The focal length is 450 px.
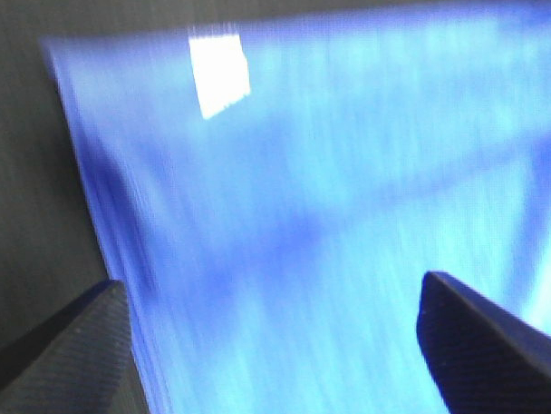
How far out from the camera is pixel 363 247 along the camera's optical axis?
9.02 inches

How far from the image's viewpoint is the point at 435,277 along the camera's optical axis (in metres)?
0.113

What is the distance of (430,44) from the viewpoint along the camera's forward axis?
0.857 ft

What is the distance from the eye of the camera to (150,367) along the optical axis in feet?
0.600

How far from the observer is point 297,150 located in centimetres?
22.1

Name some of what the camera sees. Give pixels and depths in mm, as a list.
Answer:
- small white tag (219,76): 205 mm

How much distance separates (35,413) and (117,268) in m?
0.106

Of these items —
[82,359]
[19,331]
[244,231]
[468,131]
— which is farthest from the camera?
[468,131]

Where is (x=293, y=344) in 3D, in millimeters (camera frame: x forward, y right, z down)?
(208, 8, 63)

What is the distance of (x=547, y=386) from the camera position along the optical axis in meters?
0.071

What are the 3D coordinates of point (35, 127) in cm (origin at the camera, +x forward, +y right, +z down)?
(17.6, -9.4, -3.1)

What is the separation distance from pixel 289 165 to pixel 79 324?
0.141 m

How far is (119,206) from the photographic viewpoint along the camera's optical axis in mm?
183

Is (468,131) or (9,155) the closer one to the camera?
(9,155)

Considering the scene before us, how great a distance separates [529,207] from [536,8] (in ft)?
0.453

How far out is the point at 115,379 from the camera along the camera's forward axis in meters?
0.112

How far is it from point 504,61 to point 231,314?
0.232 meters

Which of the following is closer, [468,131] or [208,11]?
[208,11]
